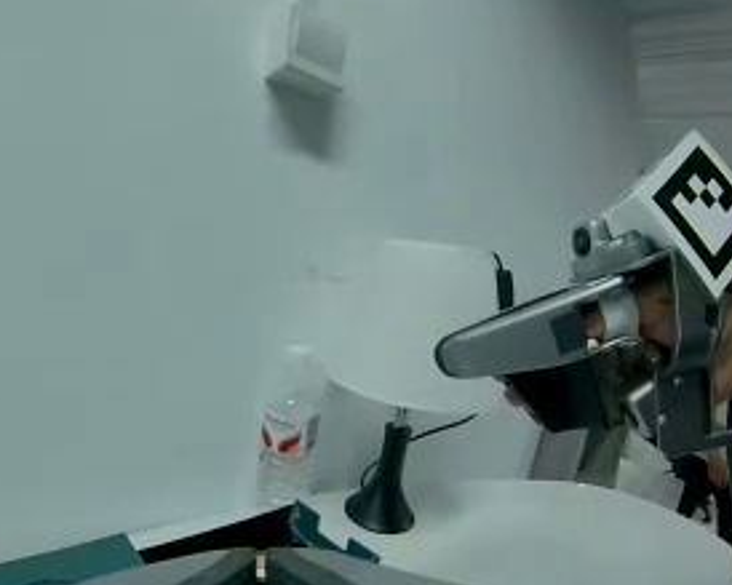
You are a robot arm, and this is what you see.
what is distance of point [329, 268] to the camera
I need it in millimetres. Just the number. 523
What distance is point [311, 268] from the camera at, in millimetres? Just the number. 502
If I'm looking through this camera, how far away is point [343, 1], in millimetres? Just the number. 508
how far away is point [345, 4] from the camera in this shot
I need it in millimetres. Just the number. 512
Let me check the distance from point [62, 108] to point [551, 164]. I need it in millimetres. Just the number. 1022
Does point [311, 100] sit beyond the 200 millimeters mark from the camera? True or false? true
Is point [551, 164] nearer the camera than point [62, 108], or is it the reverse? point [62, 108]
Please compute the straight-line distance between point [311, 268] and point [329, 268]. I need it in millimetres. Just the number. 30
